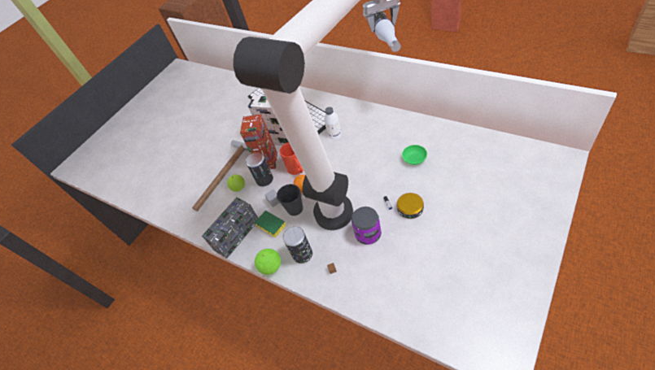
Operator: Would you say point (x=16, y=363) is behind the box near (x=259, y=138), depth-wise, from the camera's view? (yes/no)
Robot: Yes
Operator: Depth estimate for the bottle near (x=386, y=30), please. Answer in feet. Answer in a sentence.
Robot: Its depth is about 4.3 ft.
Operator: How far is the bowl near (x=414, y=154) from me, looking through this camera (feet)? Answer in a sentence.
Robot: That's 4.7 ft.
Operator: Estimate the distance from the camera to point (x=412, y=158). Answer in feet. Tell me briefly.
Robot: Somewhere near 4.7 ft.
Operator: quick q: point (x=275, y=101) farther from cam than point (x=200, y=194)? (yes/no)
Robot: No
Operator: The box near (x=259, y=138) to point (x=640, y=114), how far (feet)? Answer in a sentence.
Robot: My estimate is 6.7 ft.
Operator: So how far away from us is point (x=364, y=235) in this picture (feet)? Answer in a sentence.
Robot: That's 4.0 ft.
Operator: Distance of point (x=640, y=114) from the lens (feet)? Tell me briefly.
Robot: 7.0 ft, roughly.
